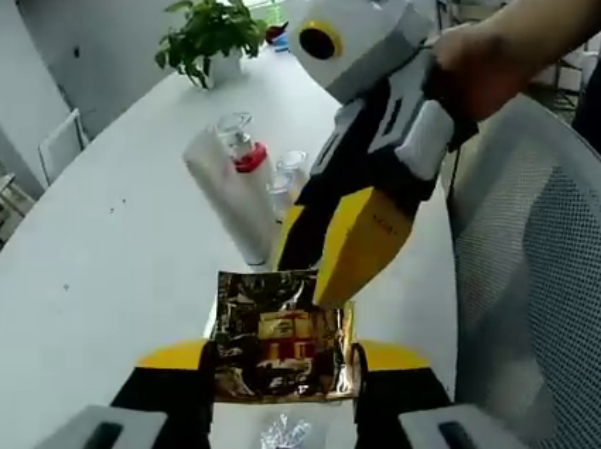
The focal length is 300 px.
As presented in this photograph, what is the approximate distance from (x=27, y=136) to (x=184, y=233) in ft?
8.649

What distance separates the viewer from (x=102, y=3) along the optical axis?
1782mm

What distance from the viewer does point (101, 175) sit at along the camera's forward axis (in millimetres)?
700

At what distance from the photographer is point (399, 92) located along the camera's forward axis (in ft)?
0.411

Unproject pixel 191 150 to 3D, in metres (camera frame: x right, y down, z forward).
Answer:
(-0.084, -0.057, 0.215)

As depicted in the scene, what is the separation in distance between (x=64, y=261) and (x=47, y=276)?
5.9cm

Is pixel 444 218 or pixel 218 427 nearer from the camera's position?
pixel 218 427

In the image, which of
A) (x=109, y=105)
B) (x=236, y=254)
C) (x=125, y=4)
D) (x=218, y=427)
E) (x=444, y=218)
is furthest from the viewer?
(x=109, y=105)

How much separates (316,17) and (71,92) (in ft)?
12.695

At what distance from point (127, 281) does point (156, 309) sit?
0.297 feet

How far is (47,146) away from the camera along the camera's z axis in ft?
2.677

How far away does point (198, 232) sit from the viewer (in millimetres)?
433

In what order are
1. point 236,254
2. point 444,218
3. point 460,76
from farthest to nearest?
point 236,254 > point 444,218 > point 460,76

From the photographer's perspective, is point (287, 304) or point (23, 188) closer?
point (287, 304)

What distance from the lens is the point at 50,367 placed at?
30.3 centimetres

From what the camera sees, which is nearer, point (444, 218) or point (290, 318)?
point (290, 318)

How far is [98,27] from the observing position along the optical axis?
1.962 m

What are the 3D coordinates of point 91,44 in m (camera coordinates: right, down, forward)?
(-2.120, -1.858, 2.092)

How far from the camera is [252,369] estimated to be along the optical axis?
0.385 feet

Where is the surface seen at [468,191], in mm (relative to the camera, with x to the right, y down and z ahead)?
(206, -38, 322)

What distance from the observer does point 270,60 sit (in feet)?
3.289

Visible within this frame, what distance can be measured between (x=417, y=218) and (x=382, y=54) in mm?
253

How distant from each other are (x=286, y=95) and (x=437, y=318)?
2.078 ft
